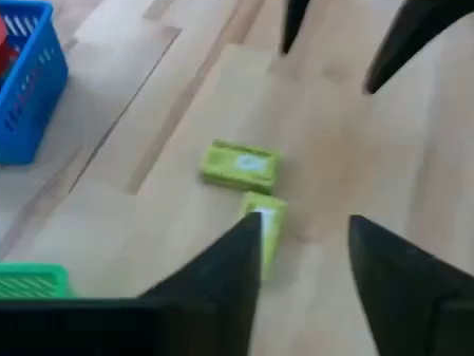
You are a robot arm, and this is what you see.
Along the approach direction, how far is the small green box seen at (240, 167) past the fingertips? 11.1 centimeters
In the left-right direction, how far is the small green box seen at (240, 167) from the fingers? left 3.3 centimeters
